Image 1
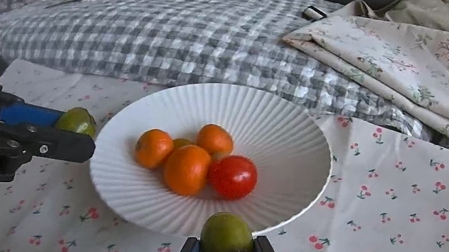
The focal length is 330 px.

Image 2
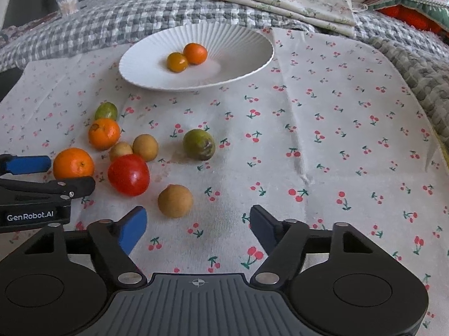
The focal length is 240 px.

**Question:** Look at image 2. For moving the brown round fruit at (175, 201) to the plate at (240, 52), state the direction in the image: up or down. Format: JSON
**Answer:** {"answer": "up"}

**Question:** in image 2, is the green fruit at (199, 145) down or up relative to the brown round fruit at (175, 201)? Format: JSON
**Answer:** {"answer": "up"}

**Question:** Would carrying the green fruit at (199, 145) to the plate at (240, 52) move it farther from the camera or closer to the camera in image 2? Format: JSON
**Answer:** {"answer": "farther"}

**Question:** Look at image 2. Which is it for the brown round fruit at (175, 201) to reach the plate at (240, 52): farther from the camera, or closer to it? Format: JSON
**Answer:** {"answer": "farther"}

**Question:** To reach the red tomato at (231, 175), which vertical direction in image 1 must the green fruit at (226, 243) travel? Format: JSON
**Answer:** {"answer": "up"}

